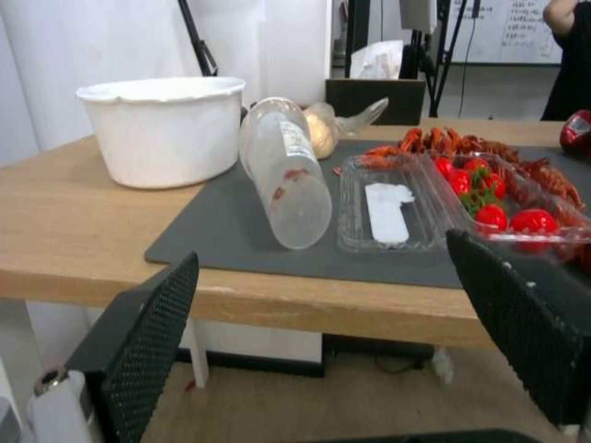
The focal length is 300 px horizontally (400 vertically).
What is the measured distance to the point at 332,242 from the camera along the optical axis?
28.7cm

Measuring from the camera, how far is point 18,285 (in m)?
0.261

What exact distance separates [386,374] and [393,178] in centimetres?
91.9

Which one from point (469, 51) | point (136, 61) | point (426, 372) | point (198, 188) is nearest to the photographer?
point (198, 188)

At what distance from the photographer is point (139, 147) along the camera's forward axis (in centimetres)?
36.4

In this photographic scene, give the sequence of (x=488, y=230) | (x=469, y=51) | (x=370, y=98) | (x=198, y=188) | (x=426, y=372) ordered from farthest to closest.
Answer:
(x=469, y=51) → (x=426, y=372) → (x=370, y=98) → (x=198, y=188) → (x=488, y=230)

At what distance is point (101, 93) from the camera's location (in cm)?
43.6

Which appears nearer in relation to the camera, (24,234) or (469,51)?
(24,234)

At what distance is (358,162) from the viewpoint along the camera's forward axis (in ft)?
1.421

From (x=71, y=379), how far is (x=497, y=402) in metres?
1.358

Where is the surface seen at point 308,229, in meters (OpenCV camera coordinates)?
(0.013, 0.003, 0.271)

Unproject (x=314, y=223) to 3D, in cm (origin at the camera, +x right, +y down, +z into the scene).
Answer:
(1.9, -0.1, 27.0)

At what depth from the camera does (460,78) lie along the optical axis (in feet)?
7.695

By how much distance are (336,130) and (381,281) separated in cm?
30.6

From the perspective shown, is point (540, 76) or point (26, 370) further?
point (540, 76)

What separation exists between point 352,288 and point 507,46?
2.543 metres

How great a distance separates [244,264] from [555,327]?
21.8 centimetres

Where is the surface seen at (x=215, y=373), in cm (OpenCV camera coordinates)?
(-29.7, 42.1, 113.4)

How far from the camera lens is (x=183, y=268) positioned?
4.24 inches

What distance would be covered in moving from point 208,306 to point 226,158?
0.230 meters

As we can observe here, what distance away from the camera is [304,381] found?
1.120 m

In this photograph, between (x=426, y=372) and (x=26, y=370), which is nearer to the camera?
(x=26, y=370)

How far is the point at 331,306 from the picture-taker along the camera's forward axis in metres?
0.221
